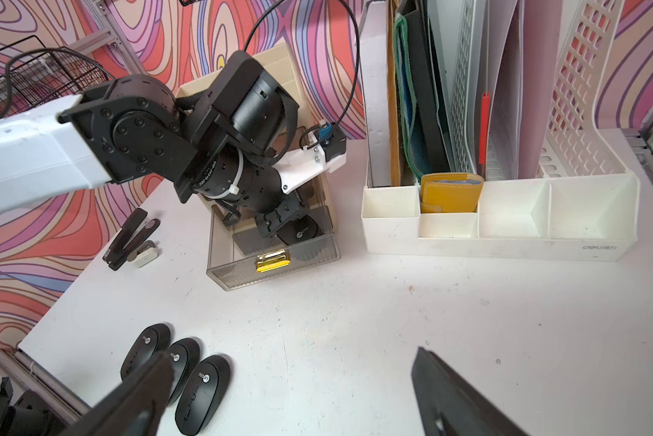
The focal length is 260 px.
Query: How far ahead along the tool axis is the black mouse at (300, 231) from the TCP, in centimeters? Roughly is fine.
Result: About 28 cm along the axis.
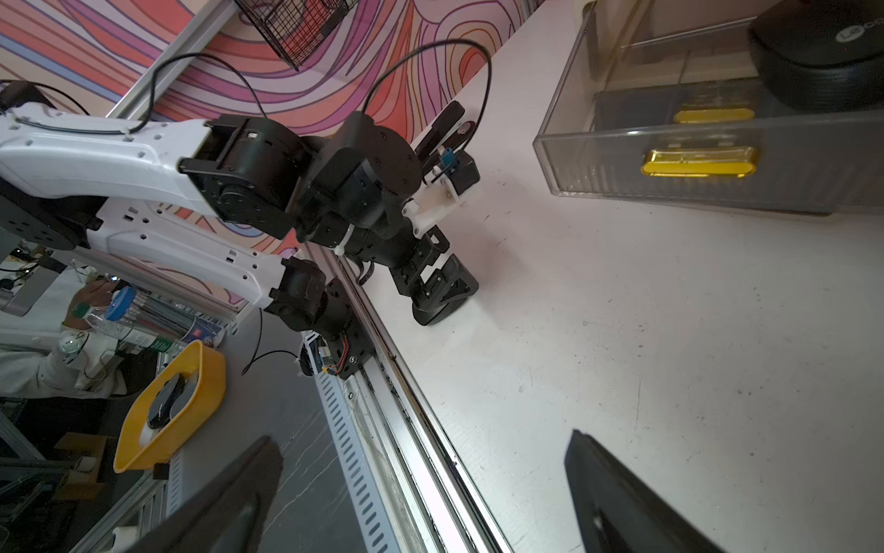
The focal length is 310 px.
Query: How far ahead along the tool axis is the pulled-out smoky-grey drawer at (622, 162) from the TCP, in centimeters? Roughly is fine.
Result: About 16 cm along the axis.
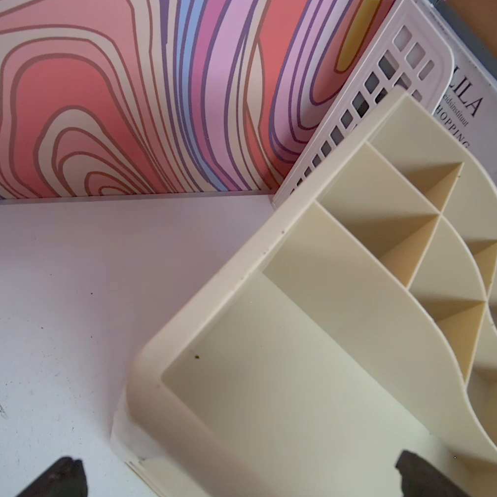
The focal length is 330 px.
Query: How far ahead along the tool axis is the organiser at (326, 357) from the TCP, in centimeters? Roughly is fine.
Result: About 6 cm along the axis.
